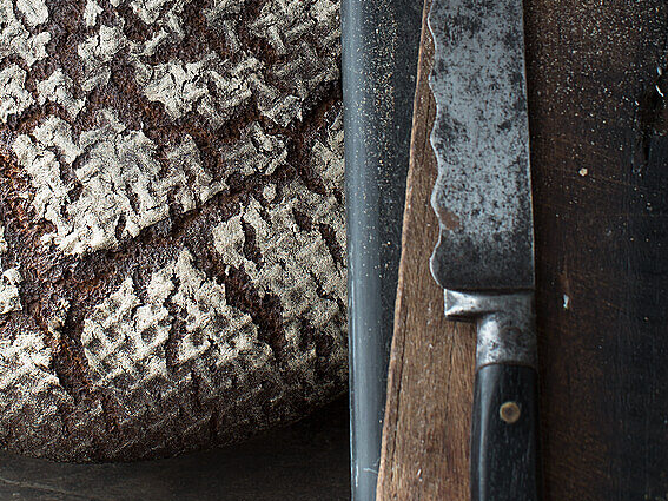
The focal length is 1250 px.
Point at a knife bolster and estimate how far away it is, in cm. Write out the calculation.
Position in the image: (498, 324)
Opposite edges: (447, 288), (536, 354)
Apparent size = sqrt((536 - 447)^2 + (354 - 288)^2) = 111 px
Actual size ≈ 3.6 cm
Depth = focal length * actual size / apparent size = 1250 * 3.6 / 111 = 40.5 cm
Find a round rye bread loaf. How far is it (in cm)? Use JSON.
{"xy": [46, 79], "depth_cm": 47.8}
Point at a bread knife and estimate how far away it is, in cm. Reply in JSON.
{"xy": [480, 109], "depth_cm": 41.7}
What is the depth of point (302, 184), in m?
0.490
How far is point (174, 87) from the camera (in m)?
0.481
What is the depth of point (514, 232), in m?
0.409
